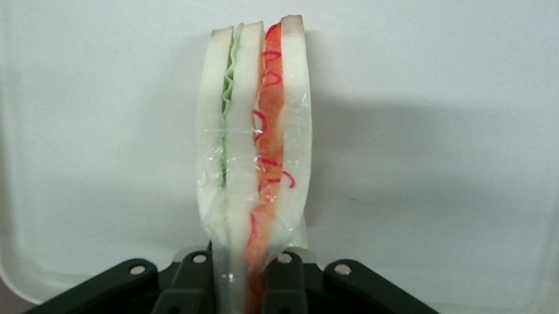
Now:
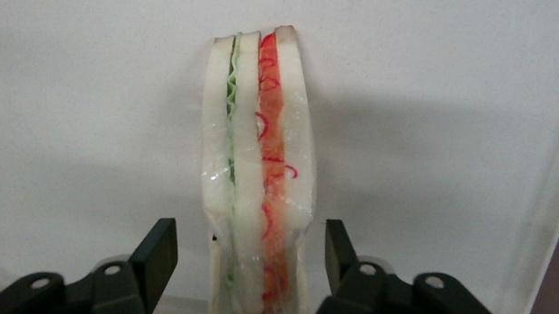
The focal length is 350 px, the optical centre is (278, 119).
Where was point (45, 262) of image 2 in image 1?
[78, 256]
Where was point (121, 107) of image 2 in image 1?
[144, 94]
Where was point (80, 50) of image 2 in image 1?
[102, 40]
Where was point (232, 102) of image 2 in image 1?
moved
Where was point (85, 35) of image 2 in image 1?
[106, 24]
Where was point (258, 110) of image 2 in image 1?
moved
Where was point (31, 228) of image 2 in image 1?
[62, 222]
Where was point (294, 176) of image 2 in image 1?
moved
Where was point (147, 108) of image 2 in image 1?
[170, 93]
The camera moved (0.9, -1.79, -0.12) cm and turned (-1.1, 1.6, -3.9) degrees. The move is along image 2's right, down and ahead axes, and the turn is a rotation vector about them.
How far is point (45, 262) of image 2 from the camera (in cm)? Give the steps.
Match in image 1: (78, 256)
Lens distortion: small
With the camera's turn undone = (78, 256) rotated by (1.1, -1.6, 3.9) degrees = (58, 236)
Disparity in y = 236 - 262 = -26 px
Pixels from centre = 236 - 119 = 117 px
Depth = (focal length × move down - pixels from centre × move ahead) / disparity = (350 × (-1.79) - 117 × (-0.12)) / (-26) = (-626.5 - (-14.04)) / (-26) = -612.46 / (-26) = 23.6 cm
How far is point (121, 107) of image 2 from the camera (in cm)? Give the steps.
Match in image 1: (144, 94)
Lens distortion: small
With the camera's turn undone = (144, 94) rotated by (1.1, -1.6, 3.9) degrees = (135, 77)
Disparity in y = 77 - 107 = -30 px
Pixels from centre = 77 - 119 = -42 px
Depth = (focal length × move down - pixels from centre × move ahead) / disparity = (350 × (-1.79) - (-42) × (-0.12)) / (-30) = (-626.5 - 5.04) / (-30) = -631.54 / (-30) = 21.1 cm
